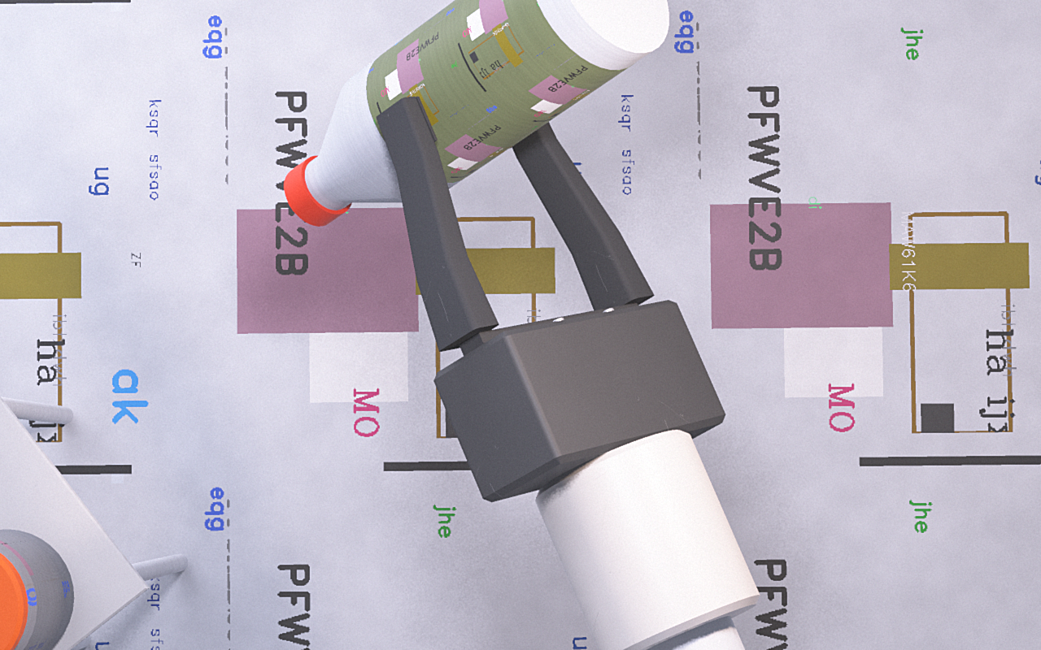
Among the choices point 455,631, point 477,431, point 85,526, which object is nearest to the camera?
point 477,431

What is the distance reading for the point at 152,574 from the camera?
55.96 inches

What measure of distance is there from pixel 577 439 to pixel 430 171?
0.131 meters

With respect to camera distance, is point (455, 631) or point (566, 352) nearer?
point (566, 352)

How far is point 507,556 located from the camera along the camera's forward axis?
1568 millimetres

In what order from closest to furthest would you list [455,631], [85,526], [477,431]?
[477,431]
[85,526]
[455,631]

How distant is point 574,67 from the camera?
1.132 m

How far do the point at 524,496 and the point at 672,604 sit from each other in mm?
451

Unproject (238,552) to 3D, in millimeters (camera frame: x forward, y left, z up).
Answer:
(1568, 161, -130)

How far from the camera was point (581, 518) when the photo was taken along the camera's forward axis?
113.7cm

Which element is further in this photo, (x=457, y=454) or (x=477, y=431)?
(x=457, y=454)

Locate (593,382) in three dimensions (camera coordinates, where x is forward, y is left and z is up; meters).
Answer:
(1.146, -0.030, -0.024)

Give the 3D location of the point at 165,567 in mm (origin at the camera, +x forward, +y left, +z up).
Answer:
(1470, 190, -130)

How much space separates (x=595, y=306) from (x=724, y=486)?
1.216 ft

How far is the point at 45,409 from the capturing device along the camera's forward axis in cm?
148.5

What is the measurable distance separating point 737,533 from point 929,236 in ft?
0.665

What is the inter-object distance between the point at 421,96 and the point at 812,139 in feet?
1.514

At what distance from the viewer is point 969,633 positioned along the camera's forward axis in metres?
1.564

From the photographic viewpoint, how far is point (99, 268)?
1577mm

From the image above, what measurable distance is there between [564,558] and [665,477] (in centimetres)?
5.6

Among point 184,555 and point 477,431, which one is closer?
point 477,431

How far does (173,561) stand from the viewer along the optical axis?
1.510 metres

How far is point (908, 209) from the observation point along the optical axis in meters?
1.578
